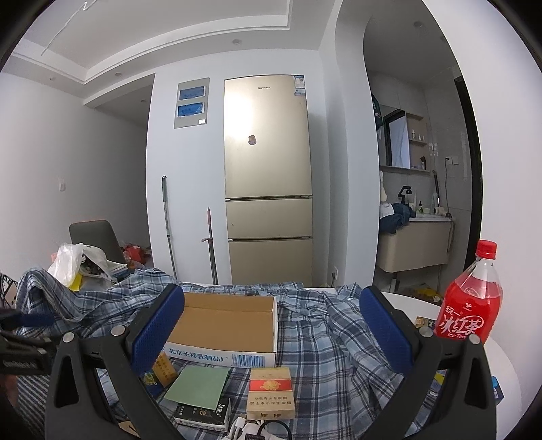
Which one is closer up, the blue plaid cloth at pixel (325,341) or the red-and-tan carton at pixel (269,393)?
Out of the blue plaid cloth at pixel (325,341) and the red-and-tan carton at pixel (269,393), closest to the camera is the red-and-tan carton.
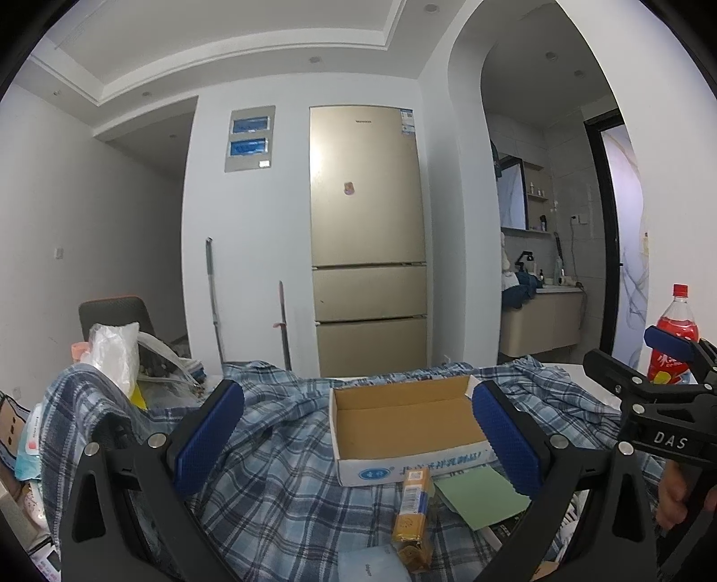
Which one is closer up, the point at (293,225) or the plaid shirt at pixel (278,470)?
Out of the point at (293,225) and the plaid shirt at pixel (278,470), closest to the camera is the plaid shirt at pixel (278,470).
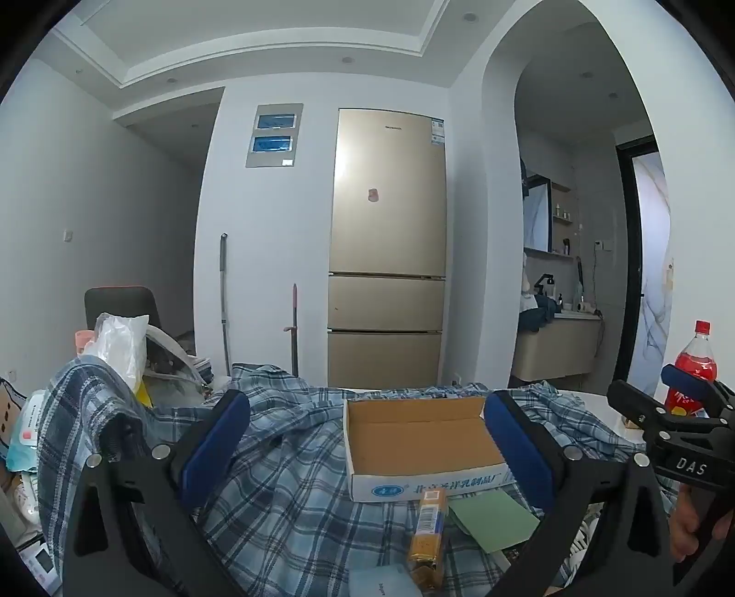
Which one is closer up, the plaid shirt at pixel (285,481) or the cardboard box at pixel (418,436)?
Out of the plaid shirt at pixel (285,481) and the cardboard box at pixel (418,436), closest to the camera is the plaid shirt.
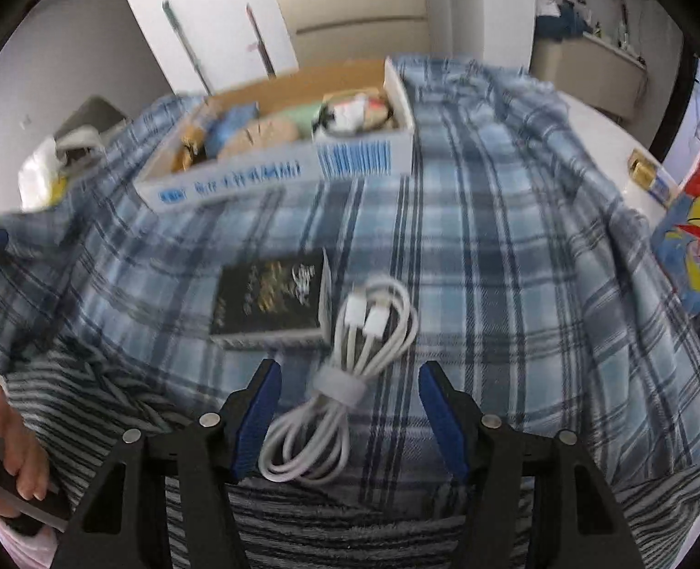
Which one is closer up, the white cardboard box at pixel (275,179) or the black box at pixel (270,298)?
Out of the white cardboard box at pixel (275,179) and the black box at pixel (270,298), closest to the camera is the black box.
